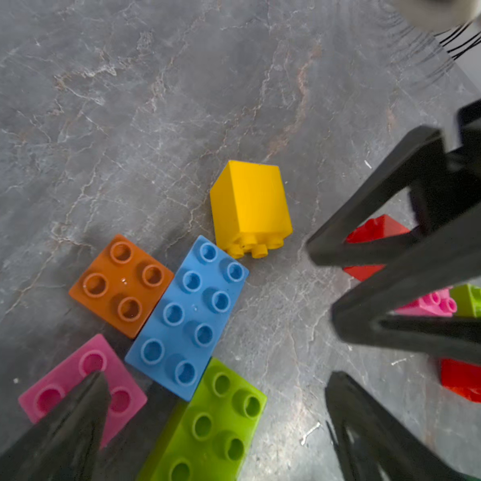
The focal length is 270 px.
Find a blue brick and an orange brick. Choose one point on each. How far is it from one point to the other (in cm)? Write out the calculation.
Blue brick: pixel (189, 316), depth ≈ 12.1 cm
Orange brick: pixel (122, 285), depth ≈ 11.5 cm
Difference across the image ≈ 3.1 cm
Depth difference = 12.1 − 11.5 = 0.6 cm
Total distance = √(difference across the image² + depth difference²) = √(3.1² + 0.6²) = 3.2 cm
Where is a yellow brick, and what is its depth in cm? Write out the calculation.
Location: (250, 203)
Edge pixels: (212, 214), (286, 203)
Apparent span = √((286 − 212)² + (214 − 203)²) = 75 px
Physical span ≈ 4.2 cm
Depth = focal length × physical span ÷ apparent span = 270 × 4.2 ÷ 75 = 15.1 cm
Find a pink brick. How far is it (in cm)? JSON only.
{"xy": [89, 361], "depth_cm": 10.2}
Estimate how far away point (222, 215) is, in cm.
15.1
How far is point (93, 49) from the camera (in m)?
0.173
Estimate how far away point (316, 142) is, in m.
0.227
